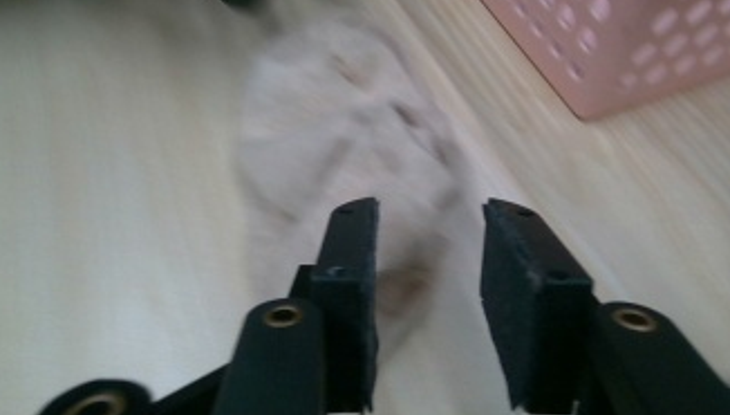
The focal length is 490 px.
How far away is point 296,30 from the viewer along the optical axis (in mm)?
258

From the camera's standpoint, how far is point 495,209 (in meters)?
0.102

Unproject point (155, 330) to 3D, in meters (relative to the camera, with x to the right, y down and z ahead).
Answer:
(-0.075, 0.044, 0.177)

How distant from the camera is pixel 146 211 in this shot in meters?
0.204

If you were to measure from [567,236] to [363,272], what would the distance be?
0.445 ft

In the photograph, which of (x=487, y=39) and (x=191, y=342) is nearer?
(x=191, y=342)

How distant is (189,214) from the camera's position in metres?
0.202

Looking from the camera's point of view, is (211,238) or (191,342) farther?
(211,238)

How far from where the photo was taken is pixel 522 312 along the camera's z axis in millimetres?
78

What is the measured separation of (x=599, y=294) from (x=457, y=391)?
0.206ft

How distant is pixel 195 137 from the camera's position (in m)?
0.224

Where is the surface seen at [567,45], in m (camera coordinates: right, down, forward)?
(0.085, -0.068, 0.200)

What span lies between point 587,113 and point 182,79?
19.2cm

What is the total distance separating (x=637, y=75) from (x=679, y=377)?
173 millimetres

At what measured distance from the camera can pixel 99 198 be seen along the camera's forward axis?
0.209 meters

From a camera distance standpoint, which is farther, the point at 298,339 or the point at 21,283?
the point at 21,283

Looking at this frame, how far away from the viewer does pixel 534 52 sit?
0.742 ft
